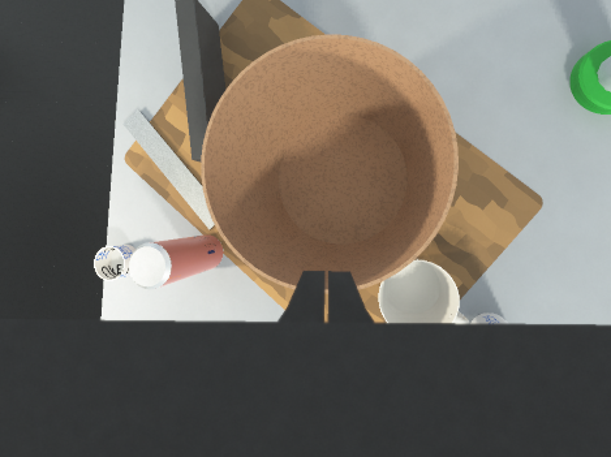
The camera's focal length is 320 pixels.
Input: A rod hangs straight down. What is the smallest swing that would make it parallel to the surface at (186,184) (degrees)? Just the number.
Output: 90
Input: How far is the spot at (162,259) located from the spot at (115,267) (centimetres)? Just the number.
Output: 23
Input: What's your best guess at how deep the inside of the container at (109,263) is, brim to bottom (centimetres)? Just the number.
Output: 3
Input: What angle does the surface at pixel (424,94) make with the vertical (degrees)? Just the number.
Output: 3
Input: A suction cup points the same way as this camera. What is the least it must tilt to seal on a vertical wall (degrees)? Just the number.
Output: 77
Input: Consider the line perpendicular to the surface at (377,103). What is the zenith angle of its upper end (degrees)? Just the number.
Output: 77
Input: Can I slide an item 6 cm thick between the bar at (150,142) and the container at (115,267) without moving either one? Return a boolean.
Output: true
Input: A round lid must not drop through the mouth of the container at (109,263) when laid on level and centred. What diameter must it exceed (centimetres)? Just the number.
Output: 5
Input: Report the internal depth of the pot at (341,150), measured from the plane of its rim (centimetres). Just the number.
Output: 16
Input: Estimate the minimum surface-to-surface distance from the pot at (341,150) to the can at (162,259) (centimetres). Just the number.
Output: 8
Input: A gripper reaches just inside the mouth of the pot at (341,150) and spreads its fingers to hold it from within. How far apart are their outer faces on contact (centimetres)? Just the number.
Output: 24
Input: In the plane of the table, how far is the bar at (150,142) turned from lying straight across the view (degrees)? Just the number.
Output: 48
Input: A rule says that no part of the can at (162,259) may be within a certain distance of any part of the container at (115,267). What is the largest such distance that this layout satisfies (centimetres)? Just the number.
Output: 9
